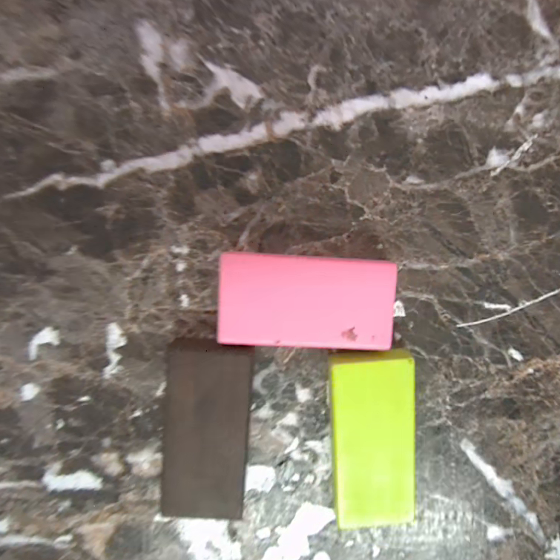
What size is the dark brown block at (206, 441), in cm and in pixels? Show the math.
Physical span: about 6.0 cm
Edge pixels: (203, 517), (210, 341)
Apparent span = sqrt((210 - 203)^2 + (517 - 341)^2) = 176 px
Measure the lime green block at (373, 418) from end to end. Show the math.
Physical span: about 6.2 cm
Edge pixels: (371, 353), (377, 525)
Apparent span = sqrt((377 - 371)^2 + (525 - 353)^2) = 172 px
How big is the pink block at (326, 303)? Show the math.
Physical span: about 6.0 cm
Edge pixels: (219, 297), (393, 307)
Apparent span = sqrt((393 - 219)^2 + (307 - 297)^2) = 174 px
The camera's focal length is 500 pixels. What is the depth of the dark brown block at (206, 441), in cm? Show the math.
Depth = focal length * physical span / apparent span = 500 * 6.0 / 176 = 17.0 cm
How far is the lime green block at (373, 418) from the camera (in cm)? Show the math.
Depth = focal length * physical span / apparent span = 500 * 6.2 / 172 = 18.0 cm
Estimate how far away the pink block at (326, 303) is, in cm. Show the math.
Depth = focal length * physical span / apparent span = 500 * 6.0 / 174 = 17.2 cm
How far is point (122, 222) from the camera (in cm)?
17.5
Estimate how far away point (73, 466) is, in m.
0.188
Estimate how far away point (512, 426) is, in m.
0.202
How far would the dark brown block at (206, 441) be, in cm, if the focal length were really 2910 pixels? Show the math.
Depth = focal length * physical span / apparent span = 2910 * 6.0 / 176 = 99.2 cm
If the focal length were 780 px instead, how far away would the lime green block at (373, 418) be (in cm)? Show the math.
Depth = focal length * physical span / apparent span = 780 * 6.2 / 172 = 28.1 cm
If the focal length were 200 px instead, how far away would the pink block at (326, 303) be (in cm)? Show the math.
Depth = focal length * physical span / apparent span = 200 * 6.0 / 174 = 6.9 cm
